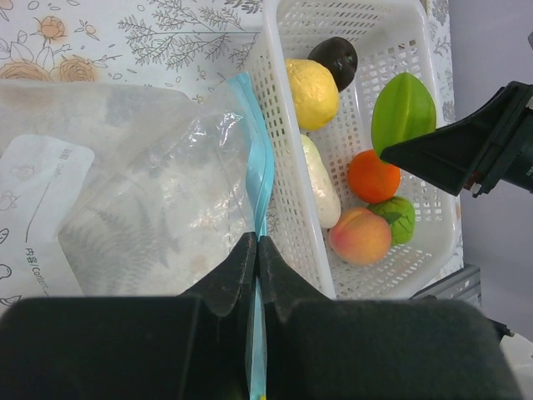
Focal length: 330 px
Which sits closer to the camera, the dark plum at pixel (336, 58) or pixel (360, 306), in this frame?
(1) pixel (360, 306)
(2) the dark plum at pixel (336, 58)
(1) pixel (360, 306)
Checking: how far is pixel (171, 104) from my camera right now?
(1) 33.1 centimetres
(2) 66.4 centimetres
(1) 33.1 centimetres
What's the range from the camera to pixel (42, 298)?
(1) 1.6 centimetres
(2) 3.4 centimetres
(2) 3.4 centimetres
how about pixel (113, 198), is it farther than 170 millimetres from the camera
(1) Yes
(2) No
(1) Yes
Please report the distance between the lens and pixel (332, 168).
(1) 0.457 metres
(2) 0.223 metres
(1) 0.457 metres
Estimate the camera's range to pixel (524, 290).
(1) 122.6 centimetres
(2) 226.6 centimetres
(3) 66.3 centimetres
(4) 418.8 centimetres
(3) 66.3 centimetres
